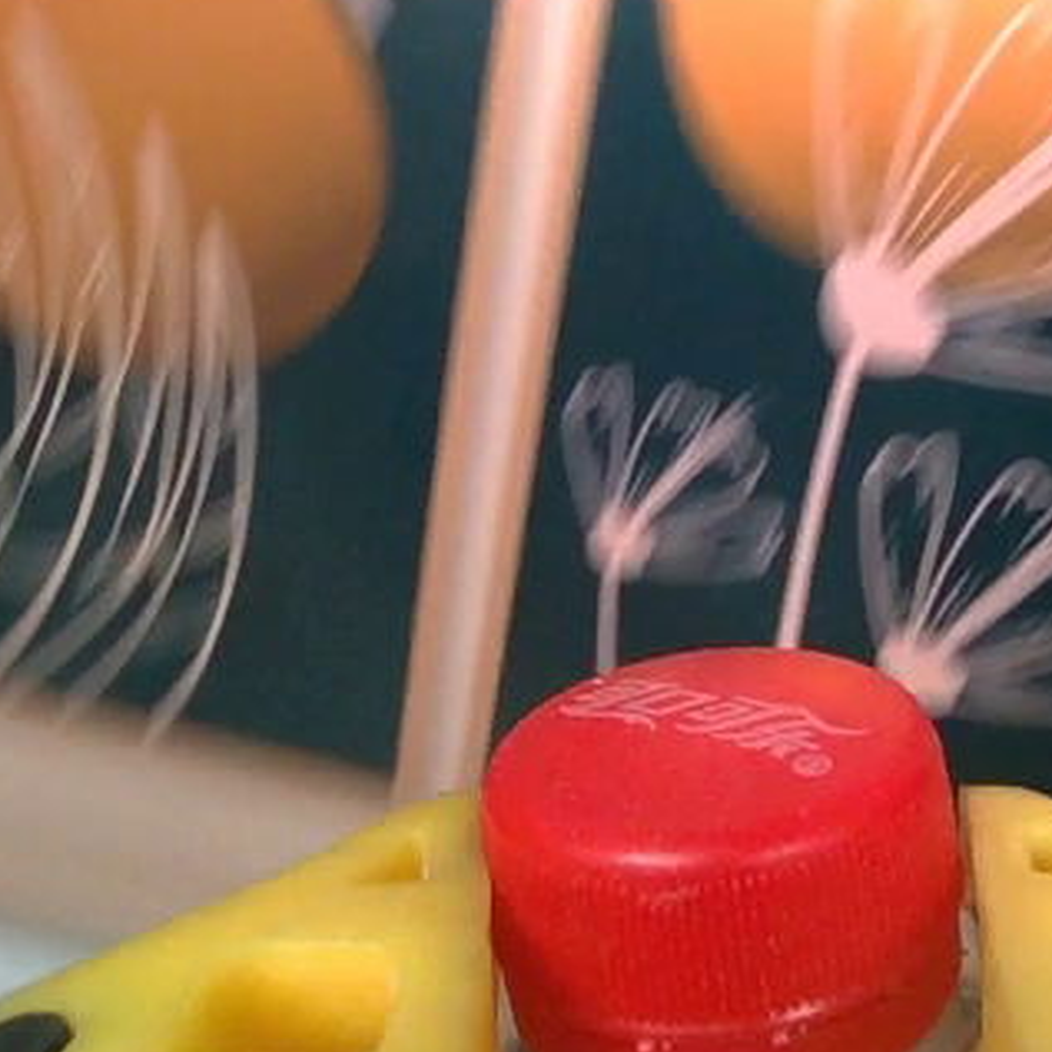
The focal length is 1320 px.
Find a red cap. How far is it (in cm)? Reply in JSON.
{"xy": [721, 847], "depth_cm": 7.4}
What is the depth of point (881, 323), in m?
0.56
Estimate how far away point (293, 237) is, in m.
0.58
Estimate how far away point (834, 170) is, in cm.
54.1
